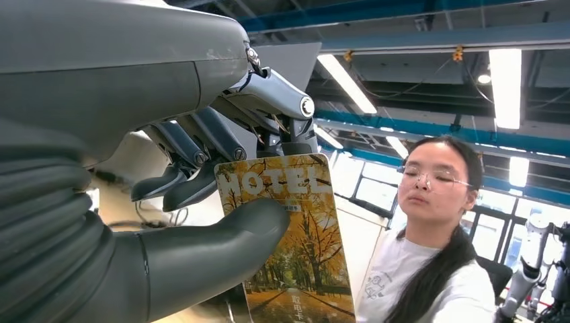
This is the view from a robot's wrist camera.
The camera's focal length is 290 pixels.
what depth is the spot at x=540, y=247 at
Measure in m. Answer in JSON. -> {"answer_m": 1.664}
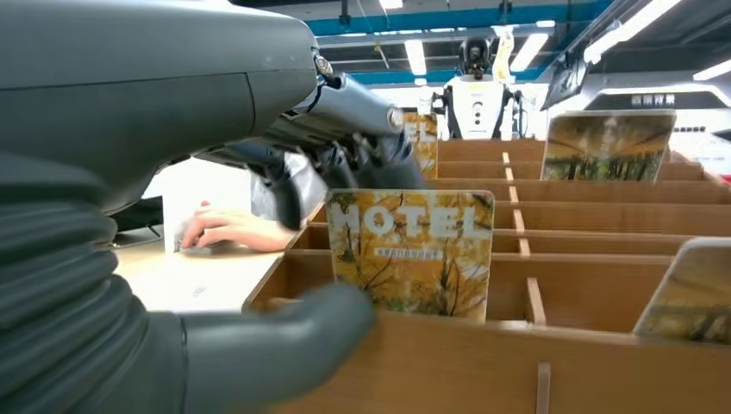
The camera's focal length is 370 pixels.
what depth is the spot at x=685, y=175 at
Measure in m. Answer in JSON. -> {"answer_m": 0.202}
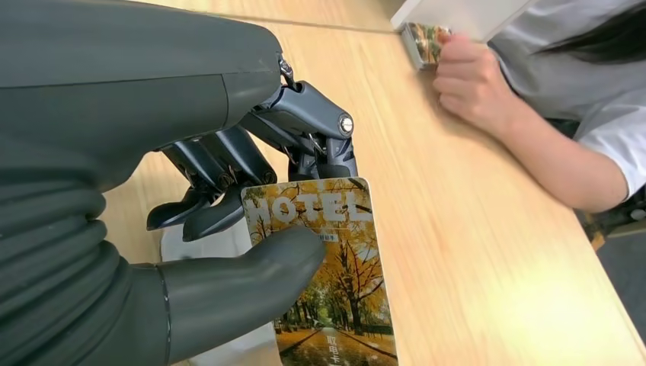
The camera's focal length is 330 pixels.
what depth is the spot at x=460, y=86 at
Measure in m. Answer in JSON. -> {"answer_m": 0.415}
